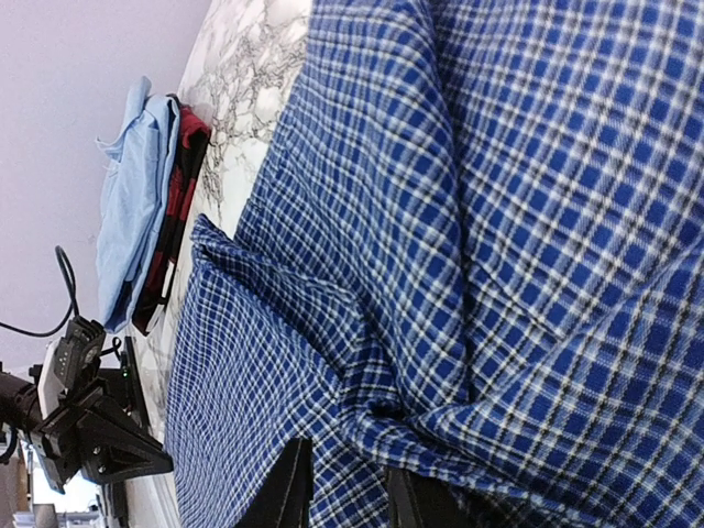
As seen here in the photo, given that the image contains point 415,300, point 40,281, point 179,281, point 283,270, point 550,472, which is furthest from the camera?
point 40,281

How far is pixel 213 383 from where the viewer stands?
0.176 m

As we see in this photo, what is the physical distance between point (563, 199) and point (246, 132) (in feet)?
0.683

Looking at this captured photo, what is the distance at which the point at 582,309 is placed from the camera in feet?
0.215

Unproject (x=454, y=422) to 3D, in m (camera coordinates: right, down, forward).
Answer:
(0.024, 0.035, 0.074)

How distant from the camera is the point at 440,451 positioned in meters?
0.076

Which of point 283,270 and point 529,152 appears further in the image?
point 283,270

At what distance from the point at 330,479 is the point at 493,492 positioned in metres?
0.056

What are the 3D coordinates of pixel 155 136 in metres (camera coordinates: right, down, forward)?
(-0.159, -0.106, 0.284)

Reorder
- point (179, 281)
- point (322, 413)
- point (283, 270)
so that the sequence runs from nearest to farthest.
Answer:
point (322, 413)
point (283, 270)
point (179, 281)

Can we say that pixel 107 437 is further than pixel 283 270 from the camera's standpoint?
Yes

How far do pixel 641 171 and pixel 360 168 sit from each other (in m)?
0.074

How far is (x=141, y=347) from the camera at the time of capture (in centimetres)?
45.0

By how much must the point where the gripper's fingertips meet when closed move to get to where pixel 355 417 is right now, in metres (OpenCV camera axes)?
(0.002, -0.012, -0.003)

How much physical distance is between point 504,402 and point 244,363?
11.2 cm

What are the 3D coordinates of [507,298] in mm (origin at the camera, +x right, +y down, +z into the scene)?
(37, 8, 80)

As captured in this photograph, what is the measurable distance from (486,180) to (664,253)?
4.6 centimetres

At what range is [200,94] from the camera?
0.365m

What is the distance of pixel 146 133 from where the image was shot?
11.03 inches

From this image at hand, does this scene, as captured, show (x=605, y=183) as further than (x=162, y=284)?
No

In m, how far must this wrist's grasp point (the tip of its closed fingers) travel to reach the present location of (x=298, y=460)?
0.017

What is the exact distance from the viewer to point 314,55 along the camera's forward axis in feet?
0.407

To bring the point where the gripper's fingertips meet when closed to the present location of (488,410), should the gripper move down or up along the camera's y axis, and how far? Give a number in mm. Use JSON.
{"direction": "up", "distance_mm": 21}

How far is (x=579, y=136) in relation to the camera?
6.7 centimetres

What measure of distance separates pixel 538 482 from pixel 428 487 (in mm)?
23

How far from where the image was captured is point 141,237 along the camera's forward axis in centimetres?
30.4

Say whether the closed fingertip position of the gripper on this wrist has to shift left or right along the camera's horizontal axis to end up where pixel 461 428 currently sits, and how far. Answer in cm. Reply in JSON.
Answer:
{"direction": "right", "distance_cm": 2.4}
